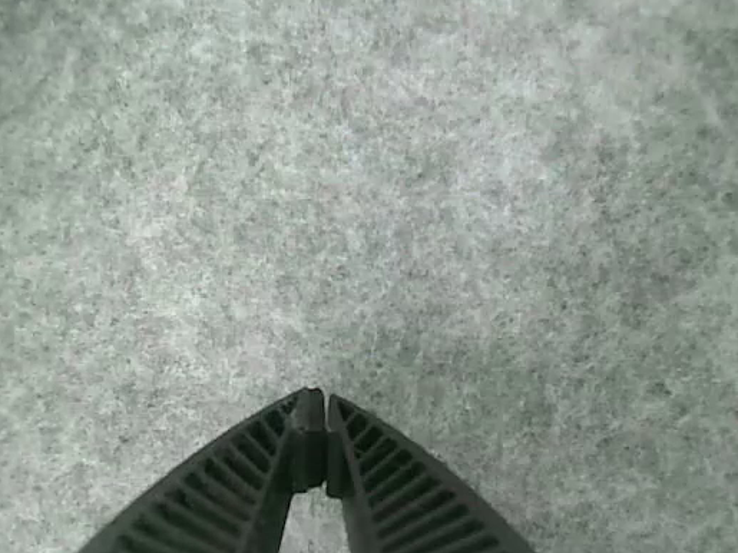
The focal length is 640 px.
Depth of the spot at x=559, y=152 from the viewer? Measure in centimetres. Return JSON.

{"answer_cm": 13.9}

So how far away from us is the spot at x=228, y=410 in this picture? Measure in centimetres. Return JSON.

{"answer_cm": 13.8}

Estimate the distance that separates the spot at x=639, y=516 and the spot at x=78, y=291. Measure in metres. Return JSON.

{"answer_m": 0.128}

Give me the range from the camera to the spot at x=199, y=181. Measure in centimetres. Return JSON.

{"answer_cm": 14.6}

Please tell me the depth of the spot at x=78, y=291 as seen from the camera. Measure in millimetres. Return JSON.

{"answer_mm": 145}

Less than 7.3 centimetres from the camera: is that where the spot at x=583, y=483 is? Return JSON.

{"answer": false}

